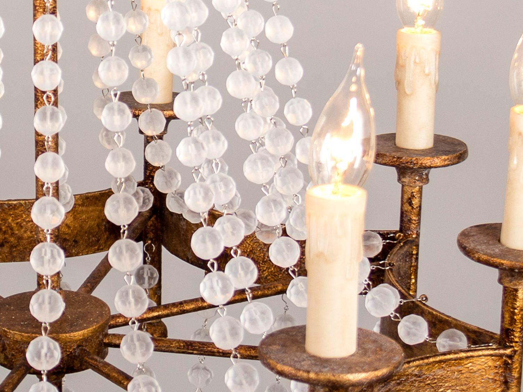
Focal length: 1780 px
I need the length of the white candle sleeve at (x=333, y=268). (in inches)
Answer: 3.5
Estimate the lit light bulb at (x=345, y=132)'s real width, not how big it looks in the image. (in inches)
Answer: 1.2
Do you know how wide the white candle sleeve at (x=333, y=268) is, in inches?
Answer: 1.0
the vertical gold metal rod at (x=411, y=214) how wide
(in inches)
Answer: 0.5
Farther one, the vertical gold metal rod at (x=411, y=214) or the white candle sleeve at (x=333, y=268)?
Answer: vertical gold metal rod
